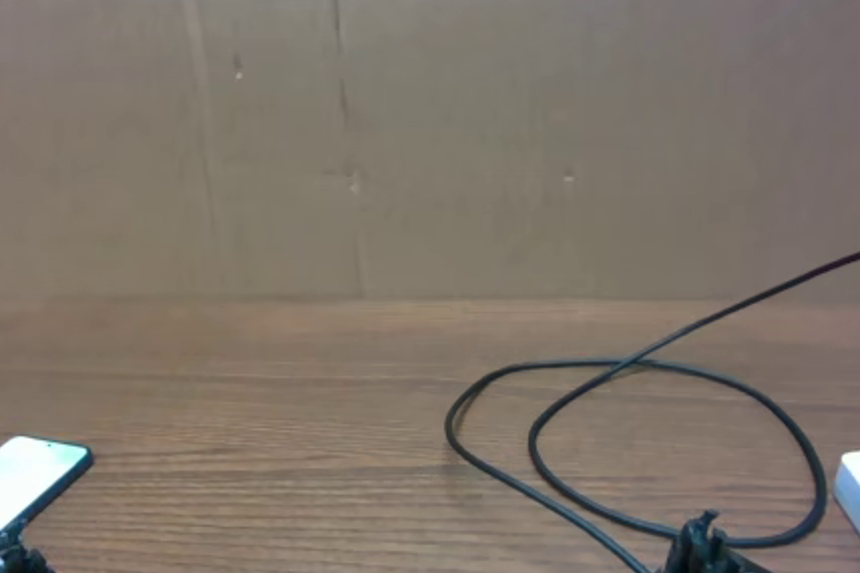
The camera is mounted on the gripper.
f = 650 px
Is the phone seen at 3,491 to the right of the fingers?
(A) No (B) Yes
(A) No
Moving 200 mm along the pointing direction, do the gripper's fingertips undershoot the phone seen at 3,491?
(A) No (B) Yes
(B) Yes
